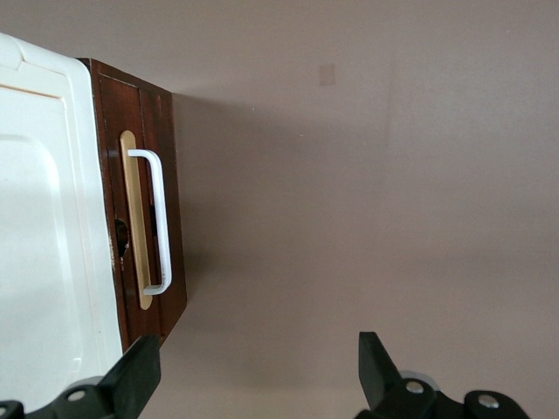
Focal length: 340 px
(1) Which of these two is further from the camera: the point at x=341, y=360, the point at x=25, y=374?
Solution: The point at x=341, y=360 is deeper.
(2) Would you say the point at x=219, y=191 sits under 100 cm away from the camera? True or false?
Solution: True.
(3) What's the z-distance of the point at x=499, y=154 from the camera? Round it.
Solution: 50 cm from the camera.
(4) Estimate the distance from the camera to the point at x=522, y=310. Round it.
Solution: The point at x=522, y=310 sits about 55 cm away.
